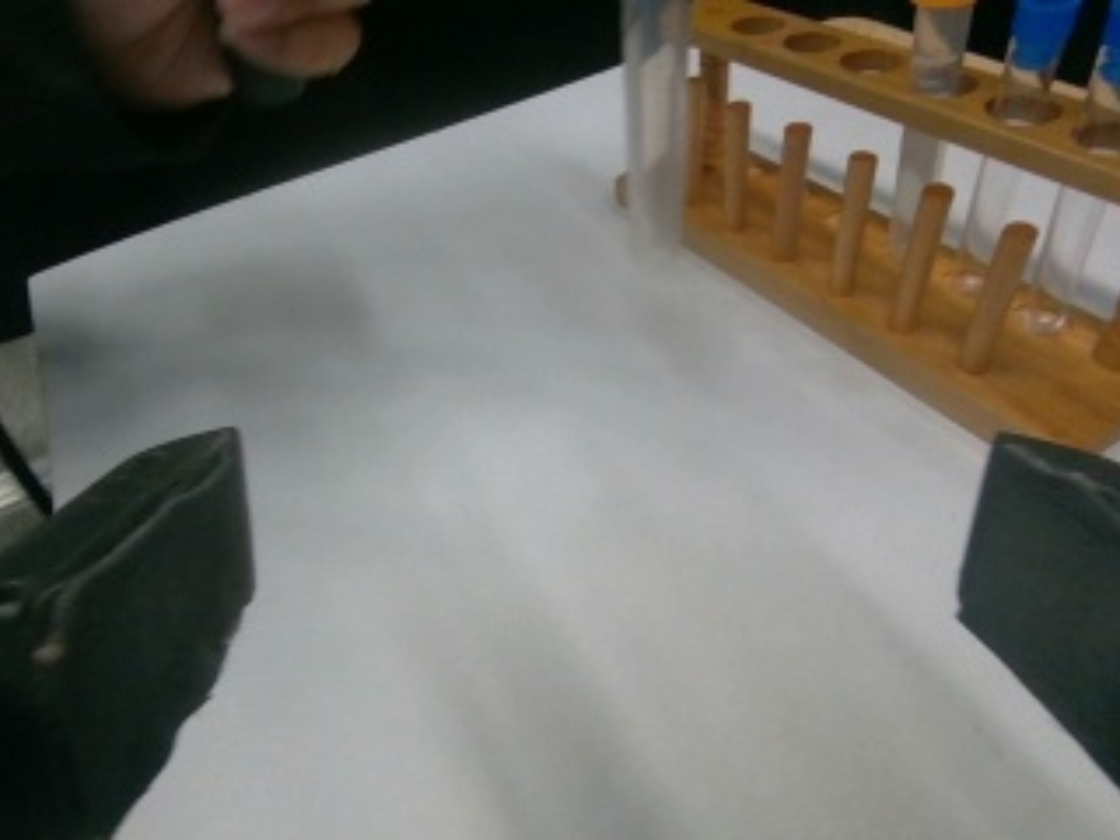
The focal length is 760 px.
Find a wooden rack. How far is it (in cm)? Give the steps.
Pixel: (1065, 386)
Endpoints: (906, 385), (992, 75)
Apparent size = √((992 − 906)² + (385 − 75)²) = 322 px
Actual size ≈ 11.0 cm
Depth = focal length × actual size / apparent size = 760 × 11.0 / 322 = 26.0 cm
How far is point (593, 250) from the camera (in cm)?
37.2
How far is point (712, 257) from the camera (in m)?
0.348
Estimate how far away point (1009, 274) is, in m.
0.233
